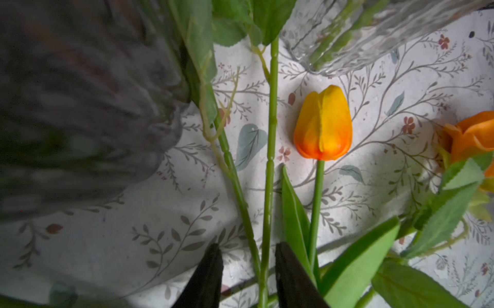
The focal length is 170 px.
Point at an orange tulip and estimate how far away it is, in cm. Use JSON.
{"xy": [323, 128], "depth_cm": 9.8}
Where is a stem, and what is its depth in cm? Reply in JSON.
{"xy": [273, 76], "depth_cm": 11.1}
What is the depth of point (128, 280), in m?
0.097
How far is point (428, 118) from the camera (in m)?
0.159
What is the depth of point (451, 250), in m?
0.167
